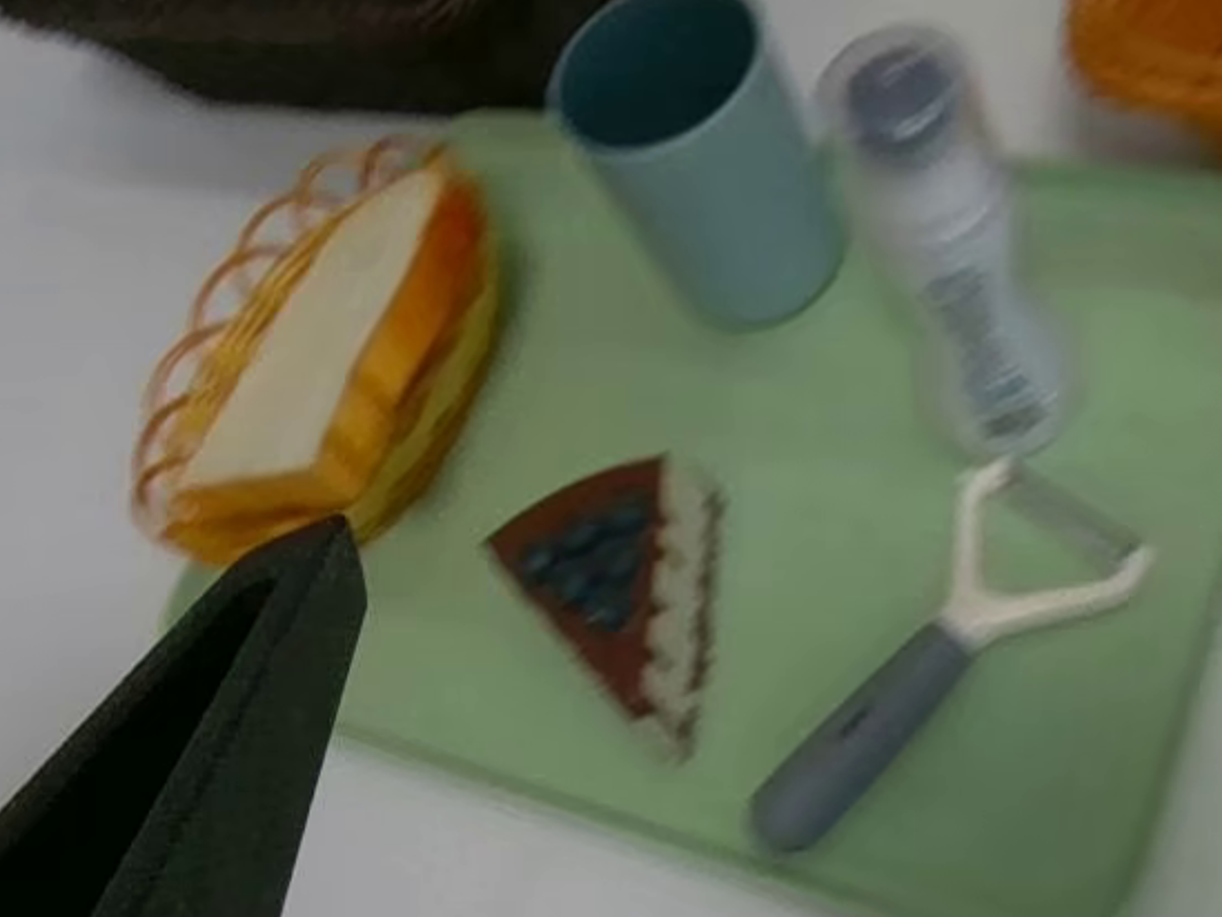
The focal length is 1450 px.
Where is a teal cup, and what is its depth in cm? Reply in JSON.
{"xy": [668, 161], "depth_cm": 42.8}
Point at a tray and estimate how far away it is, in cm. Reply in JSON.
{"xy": [984, 855], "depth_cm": 41.6}
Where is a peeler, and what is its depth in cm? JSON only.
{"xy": [866, 733], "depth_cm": 42.3}
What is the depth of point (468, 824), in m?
0.476
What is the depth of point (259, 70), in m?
0.610
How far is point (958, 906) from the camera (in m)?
0.412
